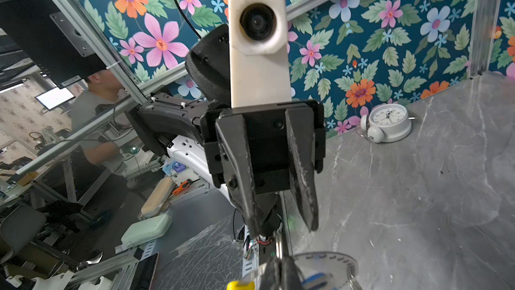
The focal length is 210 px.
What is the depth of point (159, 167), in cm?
117.4
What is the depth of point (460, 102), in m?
0.605
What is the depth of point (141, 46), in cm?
58.1
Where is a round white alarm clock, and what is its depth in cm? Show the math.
Position in the image: (389, 120)
Edge pixels: (380, 105), (390, 142)
Size in pixels = sqrt((390 - 380)**2 + (142 - 105)**2) = 38 px
True size ~ 11.8 cm
Depth = focal length * true size / size in pixels = 210 * 11.8 / 38 = 65.2 cm
